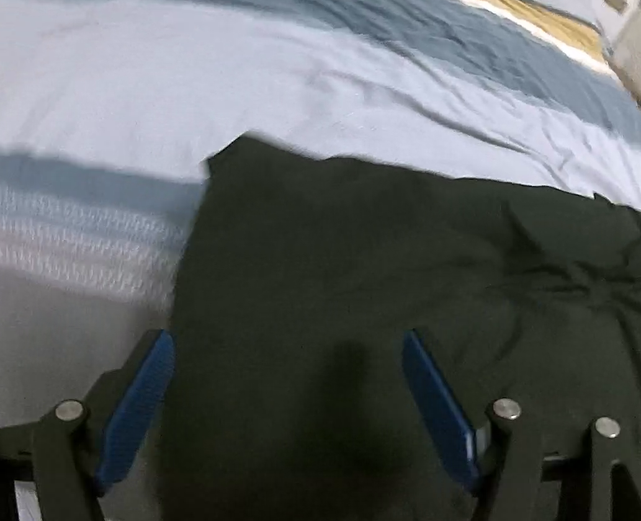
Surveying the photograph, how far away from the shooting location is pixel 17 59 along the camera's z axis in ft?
0.974

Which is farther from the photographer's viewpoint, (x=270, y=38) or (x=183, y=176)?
(x=270, y=38)

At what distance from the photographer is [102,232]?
10.36 inches

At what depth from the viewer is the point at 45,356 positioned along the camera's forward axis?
21.2 cm

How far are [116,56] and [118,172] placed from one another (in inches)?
6.85

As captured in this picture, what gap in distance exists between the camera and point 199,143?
0.324m

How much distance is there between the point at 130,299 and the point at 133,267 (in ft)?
0.083

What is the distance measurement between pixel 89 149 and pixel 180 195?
0.103m

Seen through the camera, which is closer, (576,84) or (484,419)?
(484,419)

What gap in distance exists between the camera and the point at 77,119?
295 mm

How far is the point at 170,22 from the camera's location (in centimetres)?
39.1

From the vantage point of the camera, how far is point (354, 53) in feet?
1.444

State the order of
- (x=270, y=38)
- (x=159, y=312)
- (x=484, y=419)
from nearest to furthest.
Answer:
(x=484, y=419), (x=159, y=312), (x=270, y=38)

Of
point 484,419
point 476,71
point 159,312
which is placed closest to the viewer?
point 484,419

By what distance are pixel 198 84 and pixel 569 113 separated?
0.618 m

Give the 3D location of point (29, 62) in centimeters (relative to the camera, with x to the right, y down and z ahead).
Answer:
(-33.6, -22.6, 30.1)

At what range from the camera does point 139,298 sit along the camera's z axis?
253 millimetres

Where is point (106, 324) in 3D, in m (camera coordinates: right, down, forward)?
(-0.150, 0.048, 0.238)

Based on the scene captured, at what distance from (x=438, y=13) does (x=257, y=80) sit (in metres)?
0.429

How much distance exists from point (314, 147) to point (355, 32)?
0.810 ft

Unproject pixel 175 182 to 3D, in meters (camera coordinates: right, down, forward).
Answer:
(-0.123, -0.066, 0.301)

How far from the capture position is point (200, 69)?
1.202 feet

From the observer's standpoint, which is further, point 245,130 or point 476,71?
point 476,71
